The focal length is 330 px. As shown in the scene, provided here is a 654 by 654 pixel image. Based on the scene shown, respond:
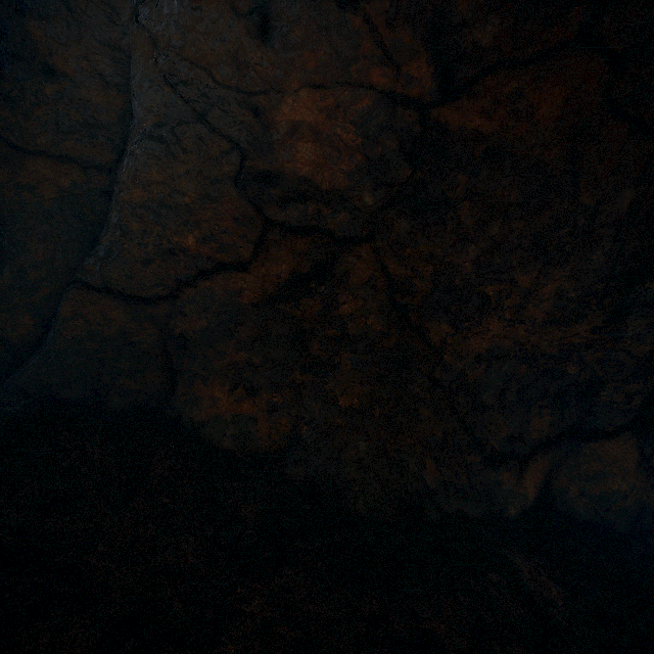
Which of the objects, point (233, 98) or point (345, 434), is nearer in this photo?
point (345, 434)

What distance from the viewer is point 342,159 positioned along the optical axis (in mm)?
3629

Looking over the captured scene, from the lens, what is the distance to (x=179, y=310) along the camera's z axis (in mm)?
3596

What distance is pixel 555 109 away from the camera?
2.85 metres

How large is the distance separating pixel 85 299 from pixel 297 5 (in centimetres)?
350

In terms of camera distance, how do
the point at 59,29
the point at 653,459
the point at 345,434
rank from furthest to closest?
1. the point at 653,459
2. the point at 59,29
3. the point at 345,434

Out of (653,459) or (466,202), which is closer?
(466,202)

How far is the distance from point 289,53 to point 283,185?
1202mm

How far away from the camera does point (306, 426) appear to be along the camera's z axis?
336 cm

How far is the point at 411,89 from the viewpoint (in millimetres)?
3311

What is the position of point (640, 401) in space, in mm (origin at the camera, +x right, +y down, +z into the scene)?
(3813, 902, 3980)

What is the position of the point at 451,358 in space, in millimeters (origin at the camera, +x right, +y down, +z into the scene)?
(1475, 370, 3885)

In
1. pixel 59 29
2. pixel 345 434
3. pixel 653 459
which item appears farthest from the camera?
pixel 653 459

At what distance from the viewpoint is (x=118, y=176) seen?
3.69 metres

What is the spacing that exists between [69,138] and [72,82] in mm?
565

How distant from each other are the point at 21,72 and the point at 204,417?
4.07m

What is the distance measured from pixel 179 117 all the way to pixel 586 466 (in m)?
6.31

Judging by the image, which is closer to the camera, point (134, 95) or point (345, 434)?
point (345, 434)

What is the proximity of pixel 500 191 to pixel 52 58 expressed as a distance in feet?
16.0

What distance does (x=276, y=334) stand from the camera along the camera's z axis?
3668 millimetres

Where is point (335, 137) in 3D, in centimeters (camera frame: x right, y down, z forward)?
(9, -206, 355)

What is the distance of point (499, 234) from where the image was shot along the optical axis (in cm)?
359

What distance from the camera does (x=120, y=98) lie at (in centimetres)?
354
